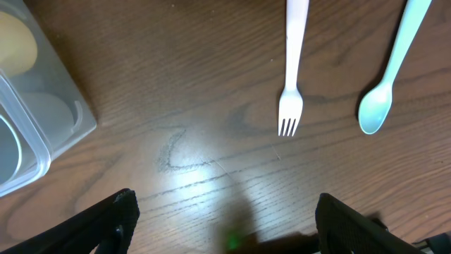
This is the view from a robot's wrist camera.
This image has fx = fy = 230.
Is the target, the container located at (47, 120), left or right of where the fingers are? left
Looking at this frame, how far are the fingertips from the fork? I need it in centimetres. 17.7
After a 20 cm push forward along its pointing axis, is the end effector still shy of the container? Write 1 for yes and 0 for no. 0
